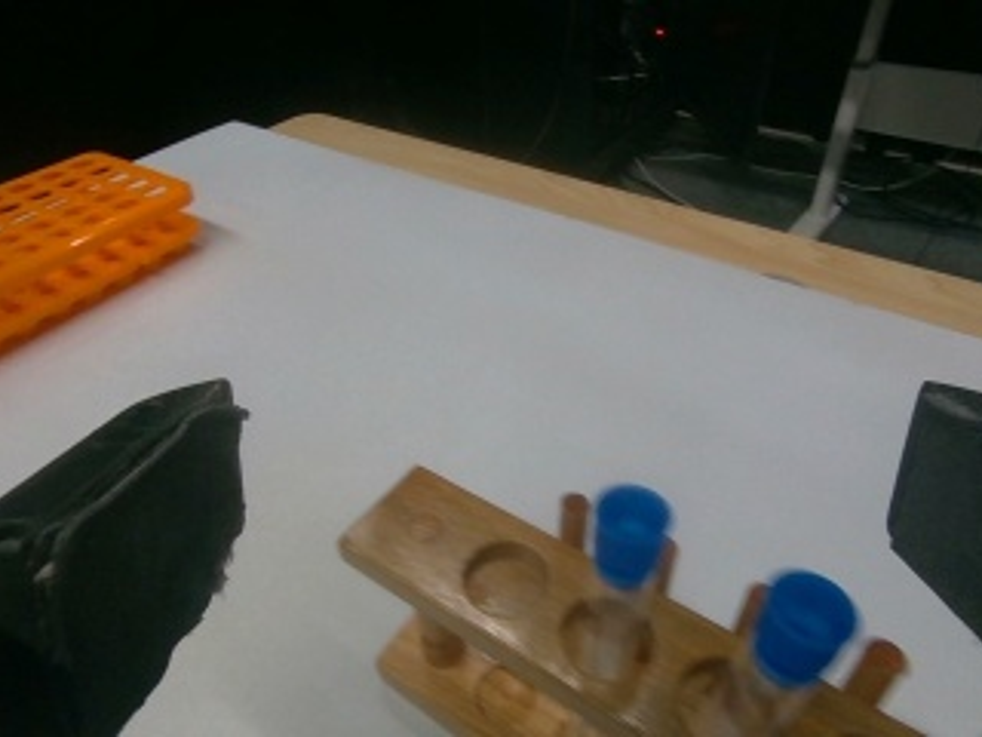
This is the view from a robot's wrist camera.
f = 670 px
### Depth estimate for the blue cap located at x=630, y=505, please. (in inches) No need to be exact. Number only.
6

